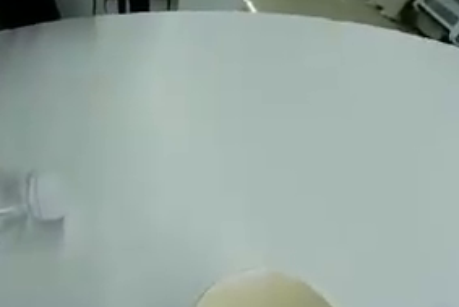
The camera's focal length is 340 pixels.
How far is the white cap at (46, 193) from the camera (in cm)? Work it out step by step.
Actual span ≈ 2.8 cm
Edges: (46, 174), (46, 220)
Span in the image = 220 - 174 = 46 px
Distance = focal length · actual span / span in the image = 340 · 2.8 / 46 = 20.7 cm
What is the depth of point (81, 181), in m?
0.252
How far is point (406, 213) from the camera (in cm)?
26.0
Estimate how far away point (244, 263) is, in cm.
22.4
